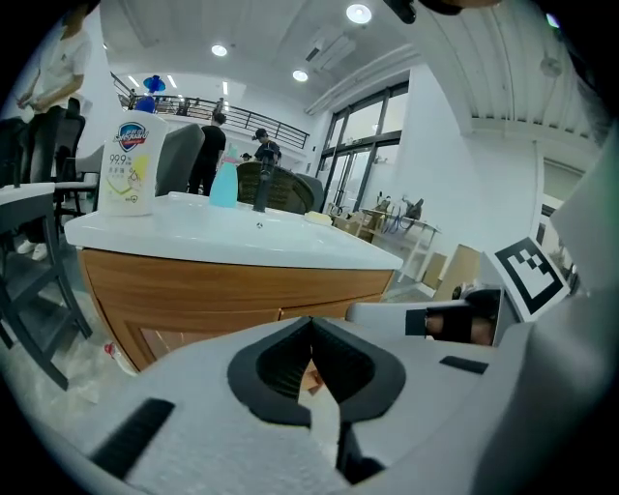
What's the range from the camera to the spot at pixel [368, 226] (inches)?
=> Close to 94 inches.
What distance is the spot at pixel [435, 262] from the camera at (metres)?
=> Roughly 1.67 metres from the viewpoint.
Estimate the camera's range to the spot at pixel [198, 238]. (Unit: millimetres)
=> It's about 140 millimetres away.
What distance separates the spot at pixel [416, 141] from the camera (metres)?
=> It's about 1.95 metres away.
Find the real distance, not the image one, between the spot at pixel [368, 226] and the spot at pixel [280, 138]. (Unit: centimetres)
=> ~530 centimetres
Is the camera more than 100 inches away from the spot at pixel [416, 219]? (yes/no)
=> No
